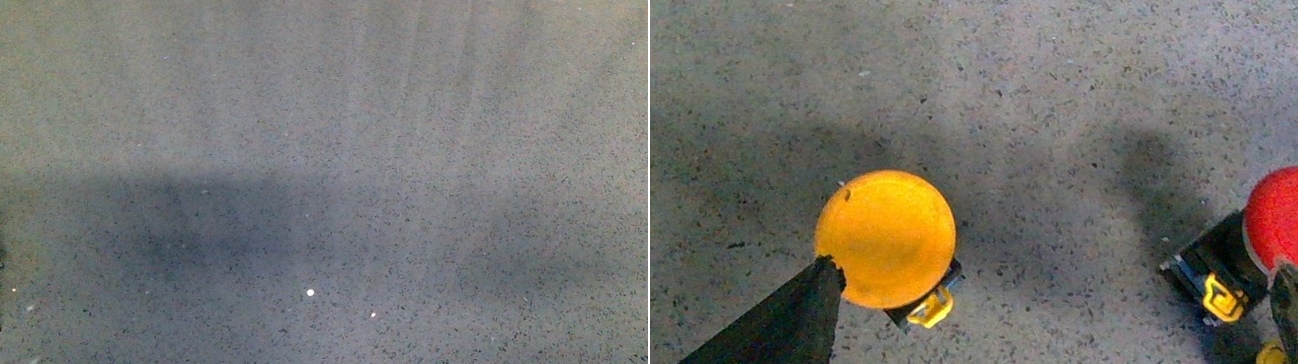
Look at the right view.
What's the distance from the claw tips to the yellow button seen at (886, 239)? about 5.2 cm
